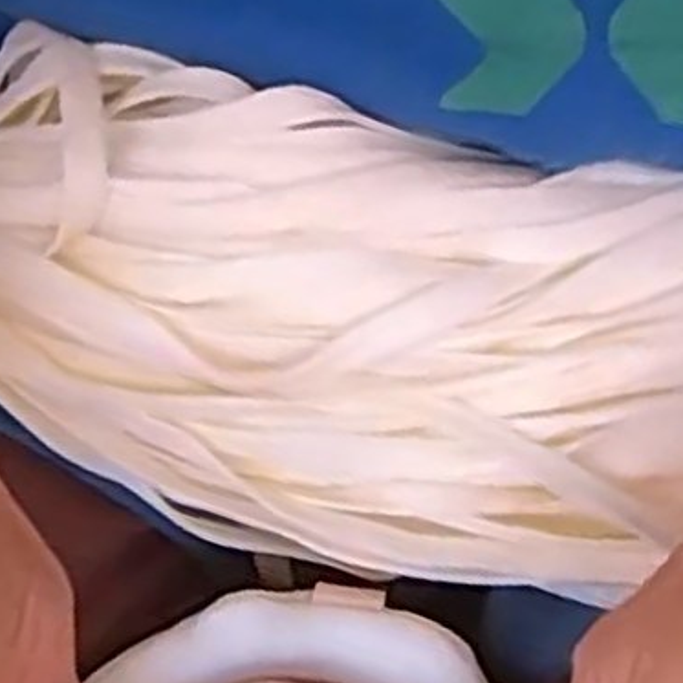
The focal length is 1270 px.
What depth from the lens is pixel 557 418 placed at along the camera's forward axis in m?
0.259

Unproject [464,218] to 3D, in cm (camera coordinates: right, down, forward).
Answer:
(2.5, -2.5, 25.2)

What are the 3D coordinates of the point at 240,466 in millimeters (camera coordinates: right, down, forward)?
(-21, 26, 267)

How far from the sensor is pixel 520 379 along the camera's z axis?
25.8 centimetres

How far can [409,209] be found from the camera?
250mm

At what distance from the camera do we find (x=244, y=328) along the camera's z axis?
0.248m

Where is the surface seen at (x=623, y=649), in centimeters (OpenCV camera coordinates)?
(4.4, 4.8, 19.6)

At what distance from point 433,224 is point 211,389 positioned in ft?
0.180

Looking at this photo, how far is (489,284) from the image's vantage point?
0.251 metres

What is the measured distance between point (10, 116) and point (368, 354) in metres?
0.092

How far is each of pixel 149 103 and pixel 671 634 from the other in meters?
0.144

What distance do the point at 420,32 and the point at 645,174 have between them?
56 mm

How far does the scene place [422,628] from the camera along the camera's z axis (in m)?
0.267

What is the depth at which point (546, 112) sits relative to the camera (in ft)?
0.817

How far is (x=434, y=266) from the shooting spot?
0.250 metres

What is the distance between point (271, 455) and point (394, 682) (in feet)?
0.176

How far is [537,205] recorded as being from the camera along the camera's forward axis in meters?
0.257
